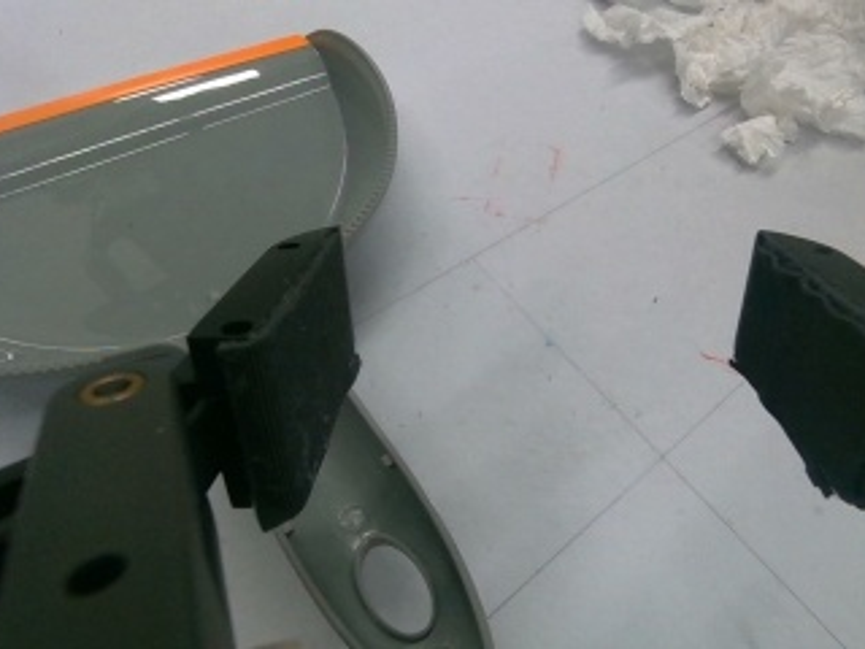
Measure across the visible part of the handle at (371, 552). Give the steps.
Actual span ≈ 3.0 cm
Edges: (312, 591), (433, 514)
Span in pixels = sqrt((433 - 312)^2 + (591 - 514)^2) = 143 px
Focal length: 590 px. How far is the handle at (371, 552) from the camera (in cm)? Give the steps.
Depth = focal length * actual span / span in pixels = 590 * 3.0 / 143 = 12.4 cm
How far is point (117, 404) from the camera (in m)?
0.072
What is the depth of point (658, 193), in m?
0.238
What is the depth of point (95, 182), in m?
0.208
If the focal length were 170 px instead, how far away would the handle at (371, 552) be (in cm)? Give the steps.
Depth = focal length * actual span / span in pixels = 170 * 3.0 / 143 = 3.6 cm
